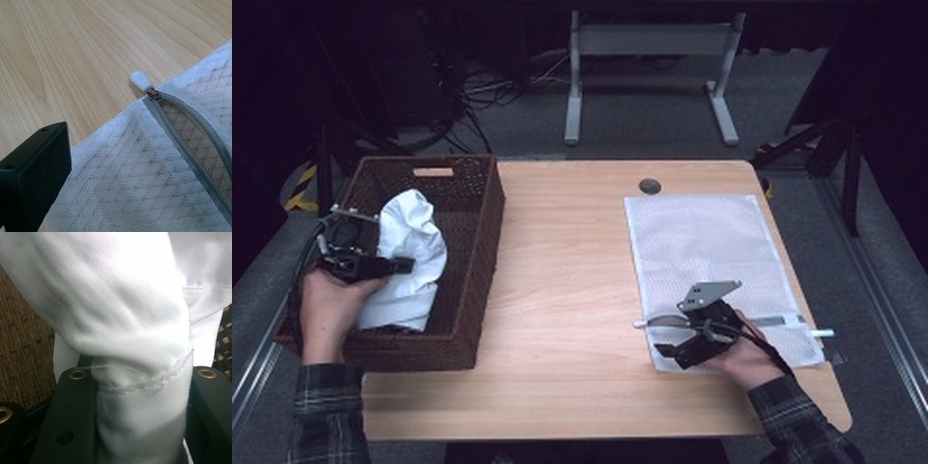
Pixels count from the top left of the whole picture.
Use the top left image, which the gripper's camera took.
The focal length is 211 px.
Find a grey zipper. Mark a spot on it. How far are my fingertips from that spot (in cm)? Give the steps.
Where the fingertips would meet: at (156, 127), depth ≈ 11.2 cm
Grey zipper: at (198, 149), depth ≈ 12.0 cm
Forward = object depth - fingertip depth = 12.0 - 11.2 = 0.8 cm
Right of the fingertips ≈ 2.5 cm
Down from the fingertips ≈ 1.3 cm
Straight-line distance = √(forward² + right² + down²) = √(0.8² + 2.5² + 1.3²) = 2.9 cm
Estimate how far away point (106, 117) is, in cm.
13.3
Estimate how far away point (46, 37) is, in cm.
16.0
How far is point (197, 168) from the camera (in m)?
0.114
